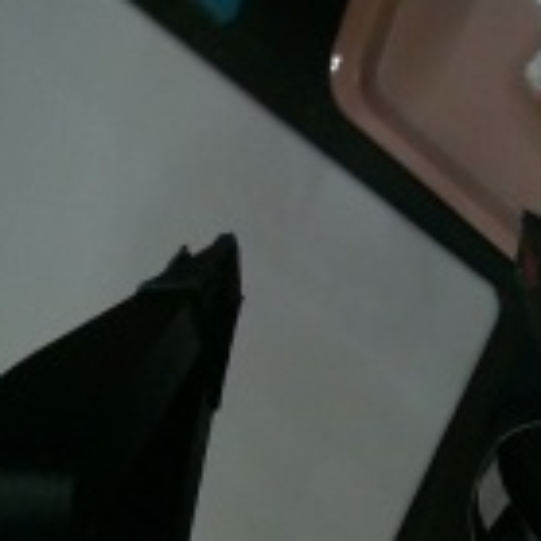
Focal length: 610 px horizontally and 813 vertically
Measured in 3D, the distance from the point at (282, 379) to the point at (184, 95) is 11 centimetres.
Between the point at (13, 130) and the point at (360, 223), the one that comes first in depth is the point at (360, 223).
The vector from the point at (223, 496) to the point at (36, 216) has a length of 14 centimetres.
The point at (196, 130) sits 29 centimetres from the camera.
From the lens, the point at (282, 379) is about 29 centimetres away.
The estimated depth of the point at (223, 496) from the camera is 30 centimetres.
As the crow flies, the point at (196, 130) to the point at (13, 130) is 11 centimetres.
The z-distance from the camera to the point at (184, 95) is 30 centimetres.
